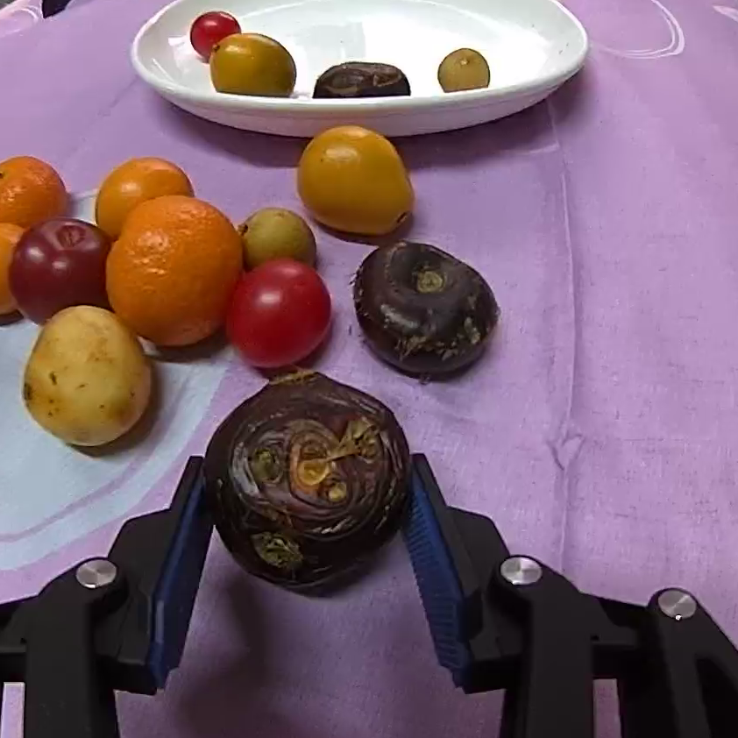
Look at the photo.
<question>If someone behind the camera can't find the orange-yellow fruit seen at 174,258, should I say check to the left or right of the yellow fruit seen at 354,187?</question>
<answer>left</answer>
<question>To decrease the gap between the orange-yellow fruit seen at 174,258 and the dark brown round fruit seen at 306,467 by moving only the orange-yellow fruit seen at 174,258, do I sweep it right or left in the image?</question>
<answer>right</answer>
